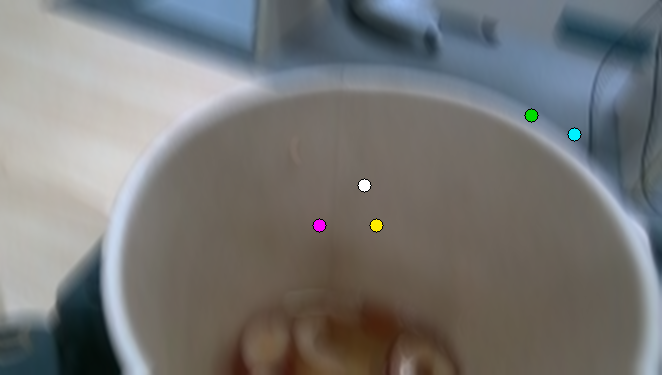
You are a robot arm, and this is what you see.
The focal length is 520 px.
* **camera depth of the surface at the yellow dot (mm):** 122
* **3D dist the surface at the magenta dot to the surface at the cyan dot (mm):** 1752
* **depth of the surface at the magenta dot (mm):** 122
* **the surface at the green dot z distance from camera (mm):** 1725
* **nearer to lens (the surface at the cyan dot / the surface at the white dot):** surface at the white dot
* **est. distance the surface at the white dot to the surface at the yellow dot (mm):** 12
